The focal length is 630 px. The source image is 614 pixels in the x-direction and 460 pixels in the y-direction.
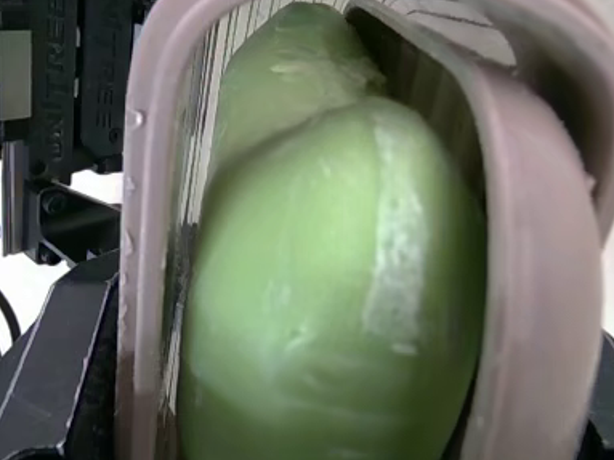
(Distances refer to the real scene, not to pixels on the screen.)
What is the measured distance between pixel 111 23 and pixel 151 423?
96 millimetres

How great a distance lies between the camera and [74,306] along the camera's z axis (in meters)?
0.067

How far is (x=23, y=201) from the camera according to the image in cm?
13.3

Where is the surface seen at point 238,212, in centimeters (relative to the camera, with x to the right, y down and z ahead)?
(-0.7, -0.2, 6.1)

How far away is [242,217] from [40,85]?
0.086 metres

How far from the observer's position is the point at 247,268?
0.191 ft

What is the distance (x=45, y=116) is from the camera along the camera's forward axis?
129 millimetres

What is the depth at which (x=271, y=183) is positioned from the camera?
2.39 inches

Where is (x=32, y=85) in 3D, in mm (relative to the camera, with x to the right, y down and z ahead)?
(-57, -30, 124)

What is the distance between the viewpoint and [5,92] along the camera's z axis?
12.0 centimetres

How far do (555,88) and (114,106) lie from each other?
0.101 metres

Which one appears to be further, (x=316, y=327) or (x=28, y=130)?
(x=28, y=130)

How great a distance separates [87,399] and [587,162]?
0.056m

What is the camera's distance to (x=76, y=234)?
12.8 centimetres

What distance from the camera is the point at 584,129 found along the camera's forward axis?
0.067 meters

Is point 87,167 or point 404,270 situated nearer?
point 404,270

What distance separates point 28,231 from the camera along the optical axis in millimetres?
134

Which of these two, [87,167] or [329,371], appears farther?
[87,167]

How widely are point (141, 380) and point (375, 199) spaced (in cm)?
2.9

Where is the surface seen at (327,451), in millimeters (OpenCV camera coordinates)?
(2, 20, 57)

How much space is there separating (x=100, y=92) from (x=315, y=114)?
0.086 m
